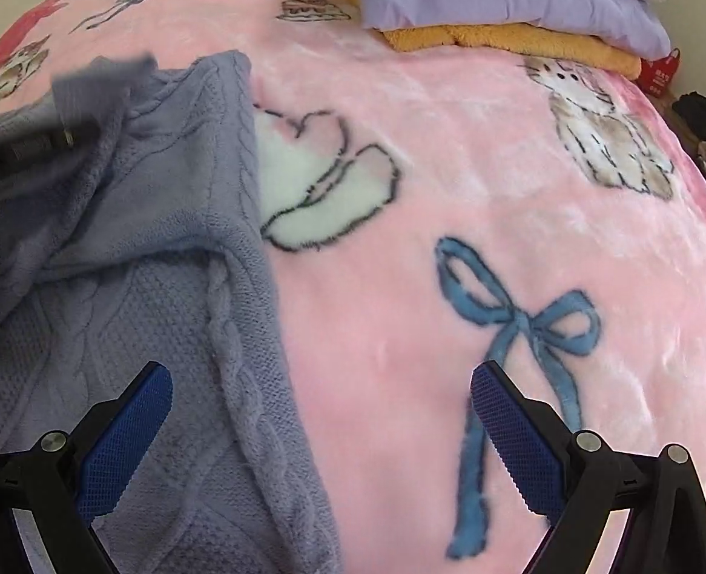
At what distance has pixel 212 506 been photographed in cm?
13.0

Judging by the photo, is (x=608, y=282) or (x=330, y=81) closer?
(x=608, y=282)

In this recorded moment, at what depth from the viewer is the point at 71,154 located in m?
0.175

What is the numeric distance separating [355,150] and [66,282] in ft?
0.736

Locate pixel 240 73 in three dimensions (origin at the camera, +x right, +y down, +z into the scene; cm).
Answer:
(-9.3, -18.0, 26.6)

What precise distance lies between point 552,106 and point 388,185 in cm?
23.8

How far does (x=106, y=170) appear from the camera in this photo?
0.218 metres

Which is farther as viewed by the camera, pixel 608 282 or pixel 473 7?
pixel 473 7

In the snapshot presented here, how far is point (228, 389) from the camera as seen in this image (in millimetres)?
150

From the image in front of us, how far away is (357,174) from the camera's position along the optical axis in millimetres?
254

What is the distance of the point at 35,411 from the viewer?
142 mm

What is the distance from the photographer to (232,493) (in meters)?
0.131

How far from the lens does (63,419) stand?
0.470ft

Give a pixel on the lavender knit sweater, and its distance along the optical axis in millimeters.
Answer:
(178, 339), 170 millimeters

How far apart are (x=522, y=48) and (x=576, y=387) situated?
0.404 m

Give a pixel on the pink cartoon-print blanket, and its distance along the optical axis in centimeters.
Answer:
(444, 194), 25.0 centimeters

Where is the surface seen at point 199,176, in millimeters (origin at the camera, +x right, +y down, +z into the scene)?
(-99, -71, 219)

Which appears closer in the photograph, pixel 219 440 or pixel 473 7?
pixel 219 440

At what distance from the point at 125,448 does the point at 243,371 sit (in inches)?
3.15
